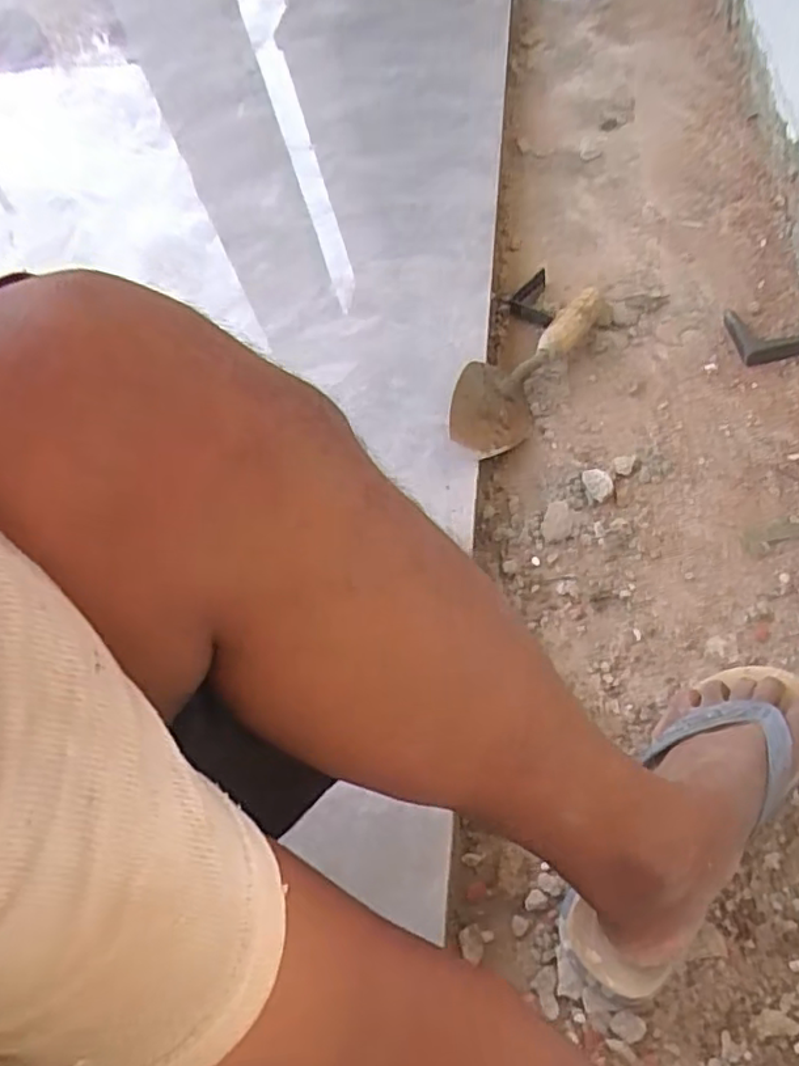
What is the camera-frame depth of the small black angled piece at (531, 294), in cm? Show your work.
Opposite edges: (543, 267), (543, 328)
True span parallel to the image plane ≈ 7.1 cm
Span in the image = 328 - 267 = 61 px
Focal length ≈ 740 px
Depth = focal length · true span / span in the image = 740 · 7.1 / 61 = 86.1 cm
